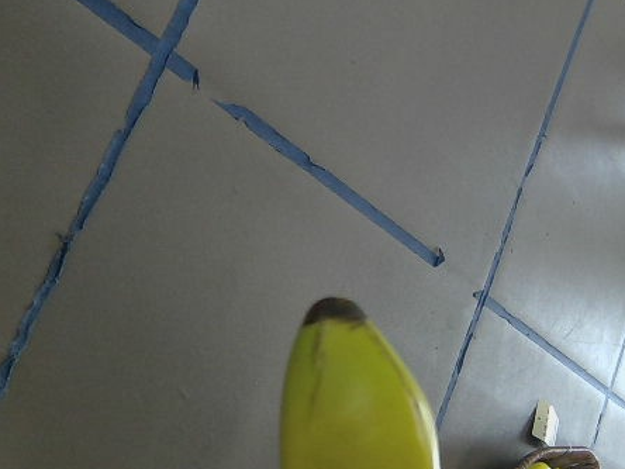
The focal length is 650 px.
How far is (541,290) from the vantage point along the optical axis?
69.8cm

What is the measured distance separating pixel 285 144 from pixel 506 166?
278 mm

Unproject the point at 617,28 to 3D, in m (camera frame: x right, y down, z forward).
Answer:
(0.344, -0.232, 0.738)

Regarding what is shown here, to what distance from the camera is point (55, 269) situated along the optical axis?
32.1 cm

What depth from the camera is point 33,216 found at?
31.0 cm

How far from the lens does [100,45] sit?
0.321 meters

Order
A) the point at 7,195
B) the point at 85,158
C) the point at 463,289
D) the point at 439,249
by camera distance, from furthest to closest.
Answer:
the point at 463,289 → the point at 439,249 → the point at 85,158 → the point at 7,195

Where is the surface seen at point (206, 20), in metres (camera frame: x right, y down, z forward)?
(-0.058, -0.118, 0.360)

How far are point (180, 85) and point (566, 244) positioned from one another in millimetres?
518

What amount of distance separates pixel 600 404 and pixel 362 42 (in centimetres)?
65.7

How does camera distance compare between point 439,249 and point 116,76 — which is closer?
point 116,76

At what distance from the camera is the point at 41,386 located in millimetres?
325

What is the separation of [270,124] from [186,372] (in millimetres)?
158

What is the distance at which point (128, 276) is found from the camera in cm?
35.0

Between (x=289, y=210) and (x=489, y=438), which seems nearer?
(x=289, y=210)

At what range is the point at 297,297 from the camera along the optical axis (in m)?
0.441

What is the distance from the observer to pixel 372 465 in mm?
141

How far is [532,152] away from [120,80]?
44.2 centimetres

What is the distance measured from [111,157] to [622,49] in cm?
65.2

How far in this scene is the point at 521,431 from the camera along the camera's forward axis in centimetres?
71.4

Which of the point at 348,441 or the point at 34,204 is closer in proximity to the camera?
the point at 348,441

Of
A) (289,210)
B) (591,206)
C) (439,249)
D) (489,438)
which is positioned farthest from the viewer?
(591,206)

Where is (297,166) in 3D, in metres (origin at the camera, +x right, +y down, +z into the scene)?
(-0.010, -0.044, 0.424)
